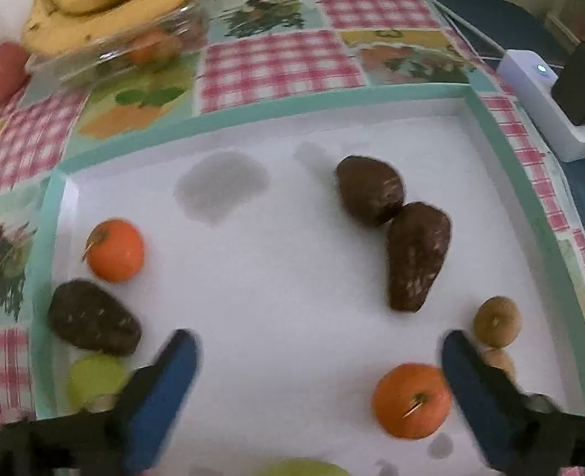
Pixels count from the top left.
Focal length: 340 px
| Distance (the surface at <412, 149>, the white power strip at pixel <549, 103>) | 14.3 centimetres. |
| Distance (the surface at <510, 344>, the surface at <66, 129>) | 36.5 centimetres. |
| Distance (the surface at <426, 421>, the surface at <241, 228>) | 13.7 centimetres. |
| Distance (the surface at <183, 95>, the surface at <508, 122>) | 25.5 centimetres. |
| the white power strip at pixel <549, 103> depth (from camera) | 20.6 centimetres. |
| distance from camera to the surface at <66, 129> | 24.2 centimetres. |
